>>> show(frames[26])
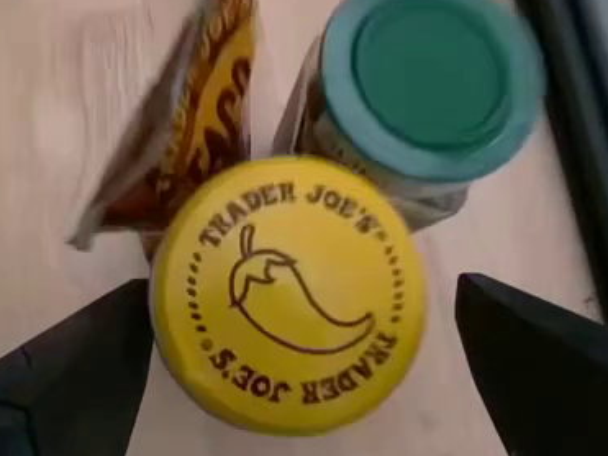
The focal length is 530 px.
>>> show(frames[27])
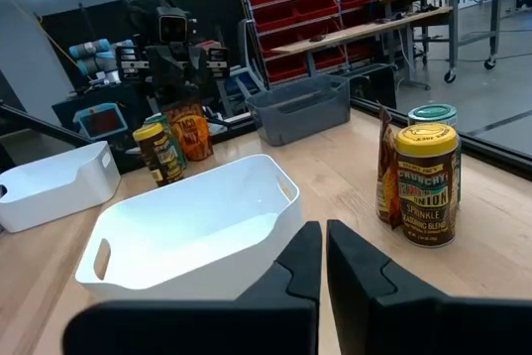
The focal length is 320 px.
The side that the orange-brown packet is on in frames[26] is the left.
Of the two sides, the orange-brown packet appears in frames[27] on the right.
